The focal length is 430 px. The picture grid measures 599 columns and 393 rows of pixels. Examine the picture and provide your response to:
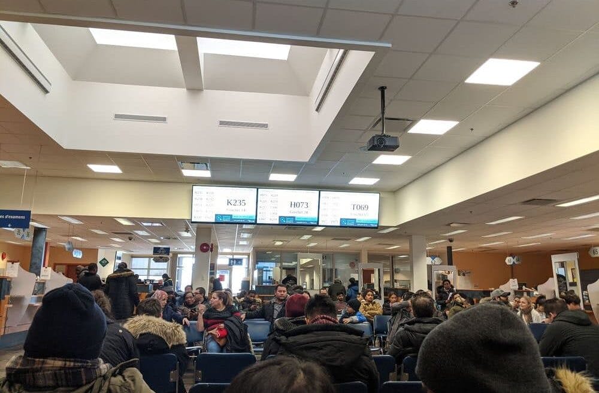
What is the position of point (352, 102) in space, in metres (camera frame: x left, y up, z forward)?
(-0.68, 1.21, 5.46)

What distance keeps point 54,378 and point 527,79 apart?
542cm

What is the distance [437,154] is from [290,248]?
13.4 meters

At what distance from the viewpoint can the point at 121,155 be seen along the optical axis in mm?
7949

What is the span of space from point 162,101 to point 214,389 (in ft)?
21.9

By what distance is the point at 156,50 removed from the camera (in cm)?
794

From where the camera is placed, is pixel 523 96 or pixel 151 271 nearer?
pixel 523 96

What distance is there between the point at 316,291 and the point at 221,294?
47.9 feet

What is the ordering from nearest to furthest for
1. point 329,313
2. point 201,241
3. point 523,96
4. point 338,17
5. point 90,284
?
point 329,313 < point 338,17 < point 523,96 < point 90,284 < point 201,241

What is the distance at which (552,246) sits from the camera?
59.9 feet

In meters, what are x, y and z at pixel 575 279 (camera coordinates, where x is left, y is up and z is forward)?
(-8.91, -2.66, 13.71)

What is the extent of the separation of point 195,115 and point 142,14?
427 cm

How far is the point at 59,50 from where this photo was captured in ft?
23.0

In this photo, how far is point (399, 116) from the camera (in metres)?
6.06

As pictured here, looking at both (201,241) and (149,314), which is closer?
(149,314)

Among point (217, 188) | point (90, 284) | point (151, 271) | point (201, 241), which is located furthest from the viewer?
point (151, 271)

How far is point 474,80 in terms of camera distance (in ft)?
16.5

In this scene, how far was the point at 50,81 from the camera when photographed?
6742 mm

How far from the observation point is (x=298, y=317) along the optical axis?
144 inches

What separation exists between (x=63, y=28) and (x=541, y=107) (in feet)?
24.1

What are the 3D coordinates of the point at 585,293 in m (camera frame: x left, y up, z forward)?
(-10.75, -3.65, 15.99)

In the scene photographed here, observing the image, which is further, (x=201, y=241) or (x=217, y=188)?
(x=201, y=241)

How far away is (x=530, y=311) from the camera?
735 cm
